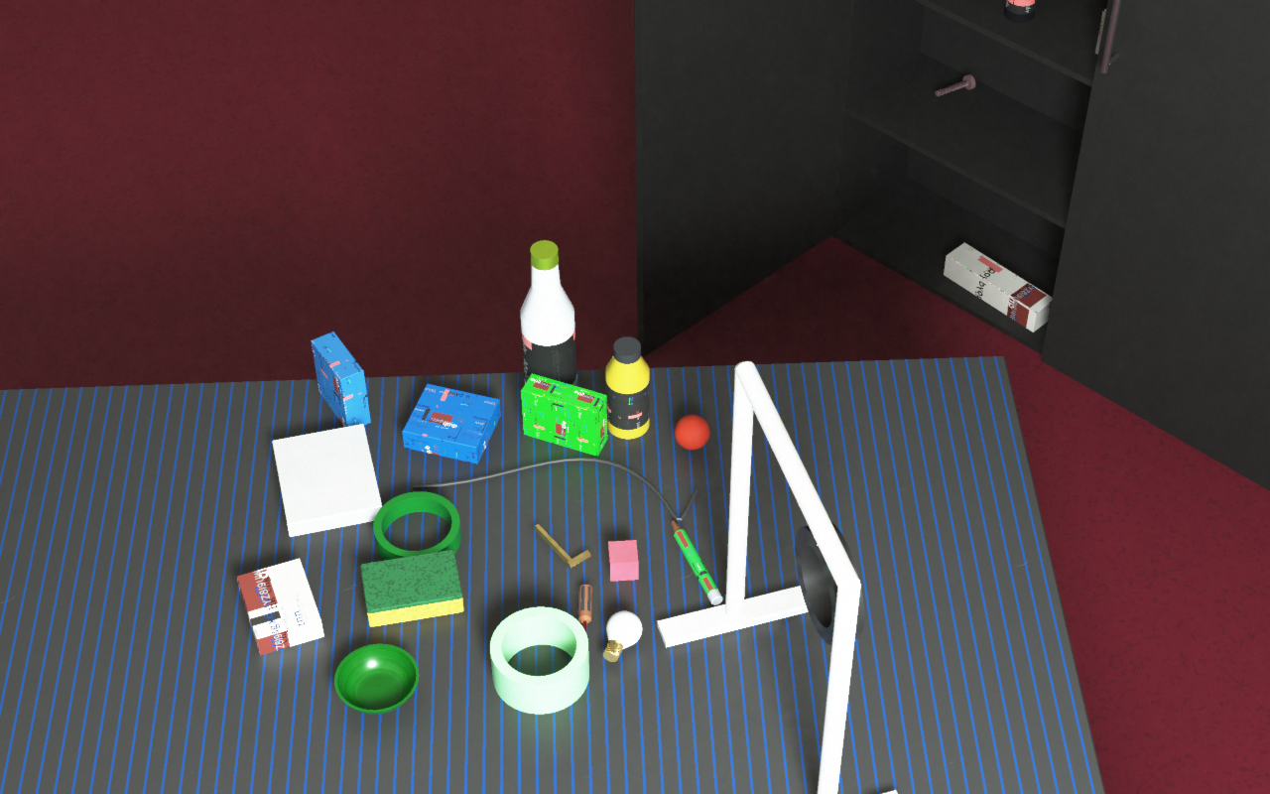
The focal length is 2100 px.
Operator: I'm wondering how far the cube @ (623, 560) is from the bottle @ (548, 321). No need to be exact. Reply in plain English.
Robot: Looks like 1 foot.
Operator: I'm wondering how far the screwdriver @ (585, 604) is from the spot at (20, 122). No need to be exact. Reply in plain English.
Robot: Looks like 7 feet.
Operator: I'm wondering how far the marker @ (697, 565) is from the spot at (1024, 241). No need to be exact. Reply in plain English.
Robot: Looks like 5 feet.
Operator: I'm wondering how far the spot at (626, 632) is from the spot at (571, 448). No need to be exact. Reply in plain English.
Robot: Looks like 1 foot.
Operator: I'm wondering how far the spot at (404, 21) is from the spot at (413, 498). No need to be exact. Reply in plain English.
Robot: Looks like 6 feet.
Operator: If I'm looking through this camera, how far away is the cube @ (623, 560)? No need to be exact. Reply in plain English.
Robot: Roughly 7 feet.
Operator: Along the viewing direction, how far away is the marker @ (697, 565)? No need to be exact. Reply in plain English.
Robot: Around 7 feet.
